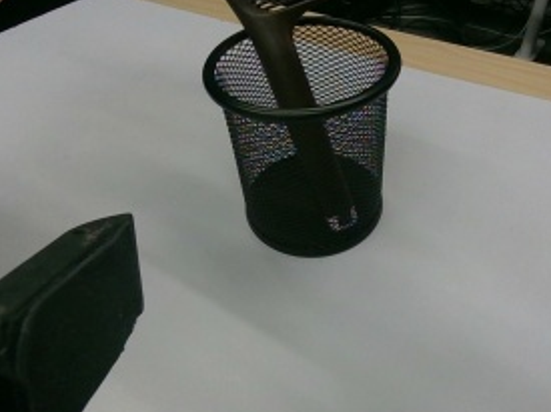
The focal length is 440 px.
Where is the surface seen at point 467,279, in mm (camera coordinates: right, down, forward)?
(100, 38, 218)

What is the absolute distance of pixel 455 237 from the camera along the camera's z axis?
23.7 cm

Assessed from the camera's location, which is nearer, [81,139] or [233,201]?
[233,201]

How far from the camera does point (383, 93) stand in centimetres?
17.5

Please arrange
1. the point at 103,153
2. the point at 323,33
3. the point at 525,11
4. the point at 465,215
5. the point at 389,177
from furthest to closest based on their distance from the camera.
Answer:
the point at 525,11
the point at 103,153
the point at 389,177
the point at 465,215
the point at 323,33

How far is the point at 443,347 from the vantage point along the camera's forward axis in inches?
7.72

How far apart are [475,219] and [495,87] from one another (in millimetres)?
181

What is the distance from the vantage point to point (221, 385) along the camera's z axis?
199mm

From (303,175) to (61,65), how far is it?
339 mm

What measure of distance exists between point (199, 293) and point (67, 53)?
33.5cm

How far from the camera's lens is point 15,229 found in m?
0.28

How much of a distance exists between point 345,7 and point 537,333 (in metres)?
1.79

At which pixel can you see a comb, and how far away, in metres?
(283, 53), 0.195 metres

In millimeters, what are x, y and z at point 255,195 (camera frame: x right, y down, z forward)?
(-10, -6, 224)

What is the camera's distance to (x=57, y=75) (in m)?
0.42

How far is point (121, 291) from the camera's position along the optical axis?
82mm

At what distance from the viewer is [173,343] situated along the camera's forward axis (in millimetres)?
217

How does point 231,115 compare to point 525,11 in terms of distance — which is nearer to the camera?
point 231,115
